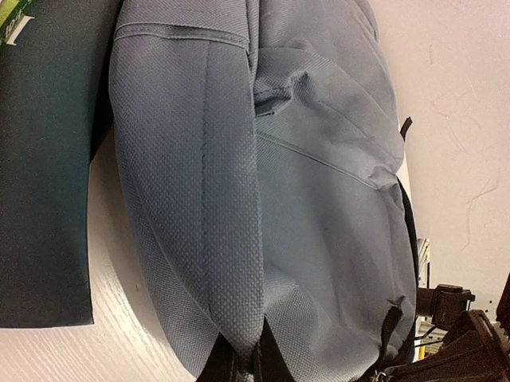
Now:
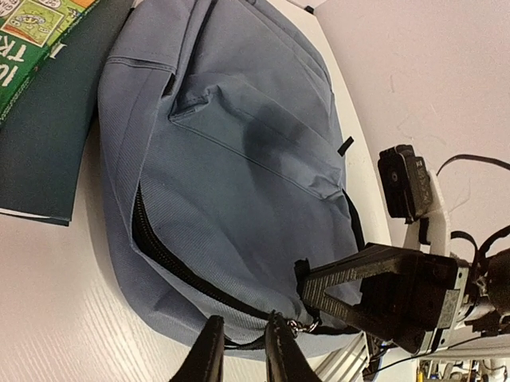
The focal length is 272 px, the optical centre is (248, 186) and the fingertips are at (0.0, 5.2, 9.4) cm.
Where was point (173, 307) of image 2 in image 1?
out of view
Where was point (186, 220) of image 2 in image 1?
[284, 309]
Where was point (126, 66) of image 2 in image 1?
[158, 39]
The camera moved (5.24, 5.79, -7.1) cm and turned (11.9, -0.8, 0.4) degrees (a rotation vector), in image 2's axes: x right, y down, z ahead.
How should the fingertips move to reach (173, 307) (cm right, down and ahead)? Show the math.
In image 1: out of view, so can't triangulate
Depth: about 16.7 cm
Right of the camera: about -5.1 cm
Down from the camera: about 8.3 cm
Offset = (right, down, depth) - fingertips = (-5.1, 8.3, 16.7) - (0.0, 5.2, 9.4) = (-5.1, 3.1, 7.3) cm
If I closed now, would that point be between the fingertips? no
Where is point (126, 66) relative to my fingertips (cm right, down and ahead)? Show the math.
In image 1: (158, 39)
Lens distortion: too large to triangulate
Depth: about 17.7 cm
Right of the camera: about -9.2 cm
Down from the camera: about -9.0 cm
Offset = (right, down, depth) - fingertips = (-9.2, -9.0, 17.7) - (0.0, 5.2, 9.4) = (-9.2, -14.2, 8.3) cm
If I closed now, would that point be between the fingertips? no
